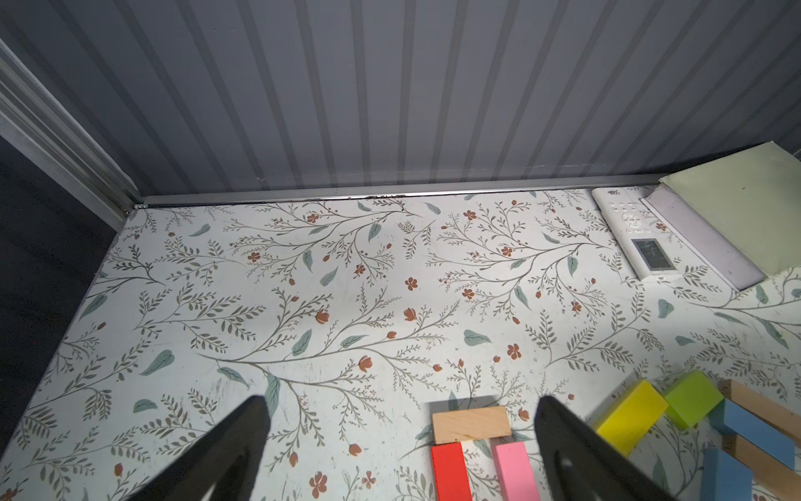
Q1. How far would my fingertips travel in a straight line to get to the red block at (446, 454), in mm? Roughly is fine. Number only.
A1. 211

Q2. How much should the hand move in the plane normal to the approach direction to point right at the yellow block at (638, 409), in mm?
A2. right by 245, down by 180

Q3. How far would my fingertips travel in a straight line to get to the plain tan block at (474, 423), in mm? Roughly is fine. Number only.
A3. 221

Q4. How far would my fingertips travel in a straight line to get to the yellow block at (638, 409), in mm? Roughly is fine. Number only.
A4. 329

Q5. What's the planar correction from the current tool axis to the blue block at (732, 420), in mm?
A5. right by 341, down by 188

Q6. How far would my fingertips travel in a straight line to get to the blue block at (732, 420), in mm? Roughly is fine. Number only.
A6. 407

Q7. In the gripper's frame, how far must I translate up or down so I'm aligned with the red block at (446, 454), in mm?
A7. down by 187

